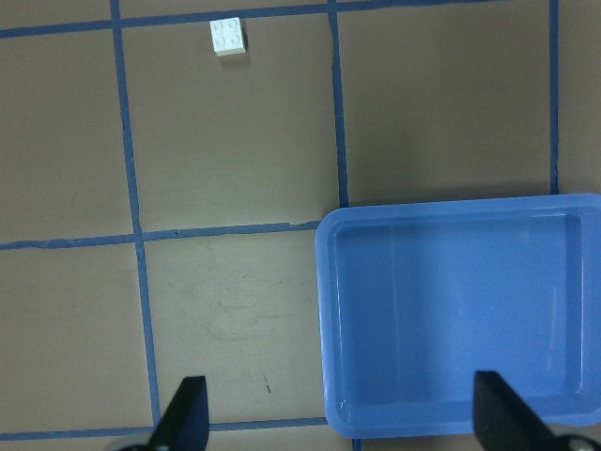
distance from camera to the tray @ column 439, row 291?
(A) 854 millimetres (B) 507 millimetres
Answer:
B
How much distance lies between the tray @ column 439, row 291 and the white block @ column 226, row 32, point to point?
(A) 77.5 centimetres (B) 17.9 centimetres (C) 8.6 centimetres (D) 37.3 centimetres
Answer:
D
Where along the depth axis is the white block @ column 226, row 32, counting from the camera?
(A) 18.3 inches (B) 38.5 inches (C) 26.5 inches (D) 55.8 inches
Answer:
A
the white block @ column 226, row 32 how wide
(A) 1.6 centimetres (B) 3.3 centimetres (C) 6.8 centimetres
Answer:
B
